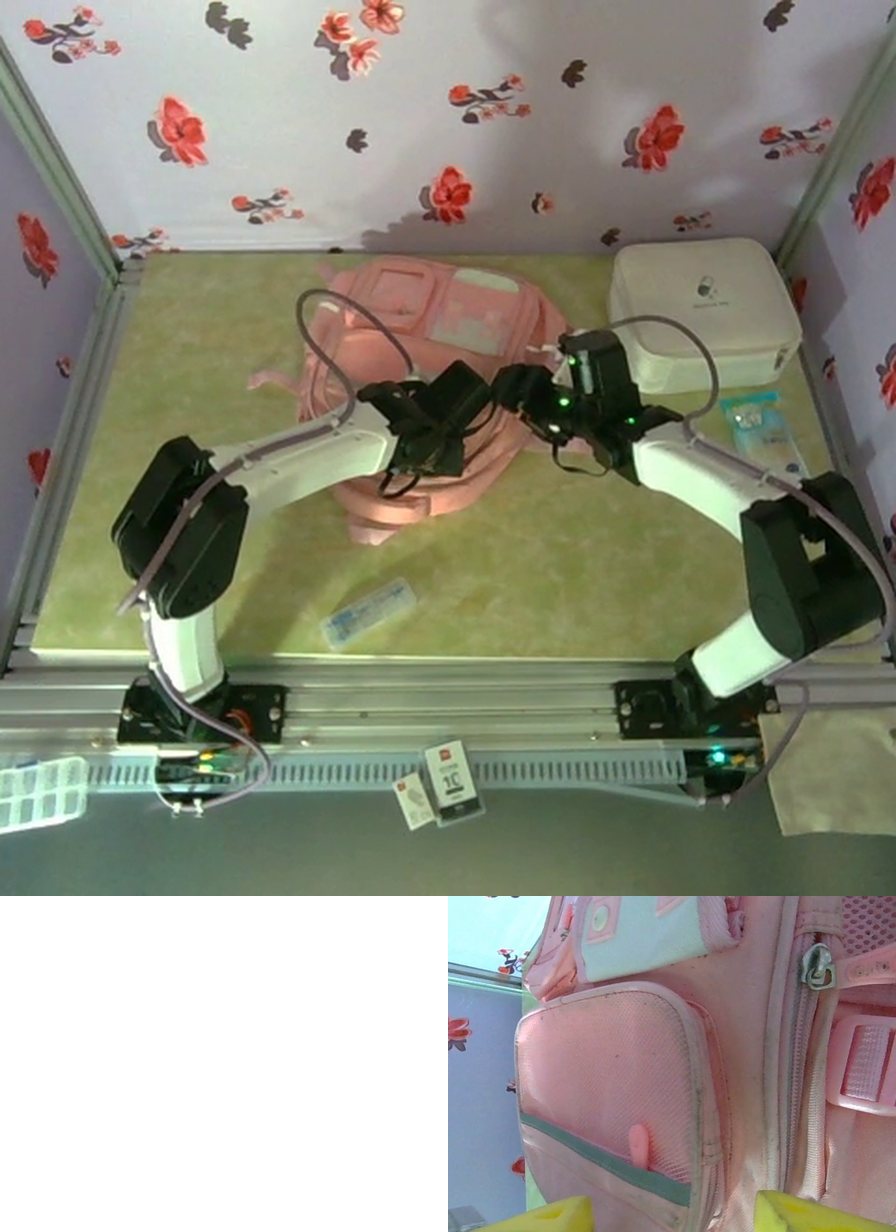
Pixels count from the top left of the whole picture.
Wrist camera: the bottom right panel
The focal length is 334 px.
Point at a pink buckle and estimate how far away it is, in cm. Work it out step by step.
Location: (882, 1065)
Endpoints: (882, 1016), (882, 1115)
Span in pixels = 1115 - 1016 = 99 px
Physical span ≈ 3.4 cm
Depth = focal length × physical span / span in pixels = 334 × 3.4 / 99 = 11.5 cm
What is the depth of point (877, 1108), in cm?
11.3
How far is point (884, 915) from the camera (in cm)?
11.1
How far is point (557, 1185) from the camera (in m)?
0.239
